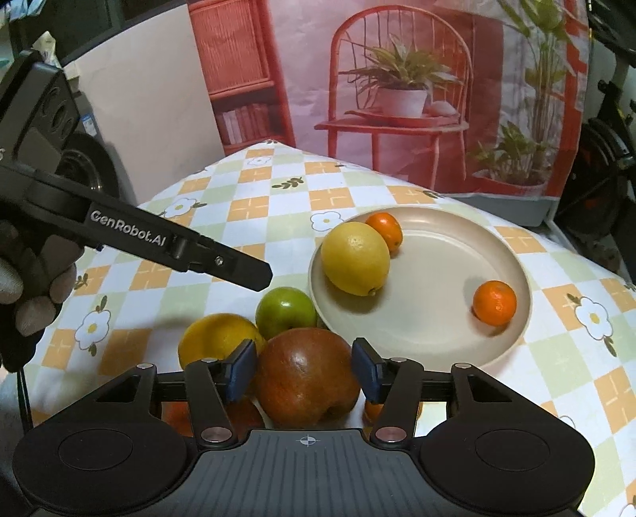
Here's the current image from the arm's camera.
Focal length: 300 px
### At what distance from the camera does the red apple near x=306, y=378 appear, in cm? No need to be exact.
14cm

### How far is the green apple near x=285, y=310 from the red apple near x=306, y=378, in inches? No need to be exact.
3in

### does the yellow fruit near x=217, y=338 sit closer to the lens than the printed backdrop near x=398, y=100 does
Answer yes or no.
Yes

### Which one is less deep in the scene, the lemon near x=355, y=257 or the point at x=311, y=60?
The lemon near x=355, y=257

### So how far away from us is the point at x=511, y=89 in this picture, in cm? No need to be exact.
59cm

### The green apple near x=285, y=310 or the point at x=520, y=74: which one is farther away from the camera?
The point at x=520, y=74

